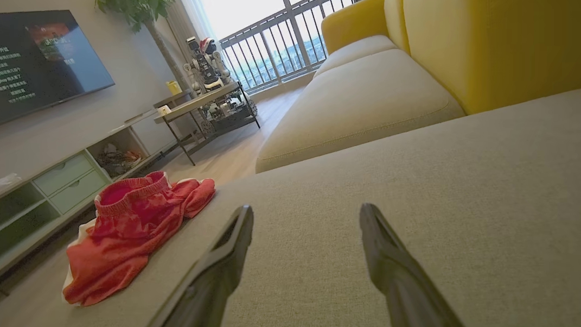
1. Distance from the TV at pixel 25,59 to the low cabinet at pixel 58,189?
1.21 metres
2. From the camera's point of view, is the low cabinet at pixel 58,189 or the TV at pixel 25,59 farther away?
the TV
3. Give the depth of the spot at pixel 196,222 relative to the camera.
0.45 metres
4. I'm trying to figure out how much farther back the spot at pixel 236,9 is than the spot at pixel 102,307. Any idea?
3.74 metres
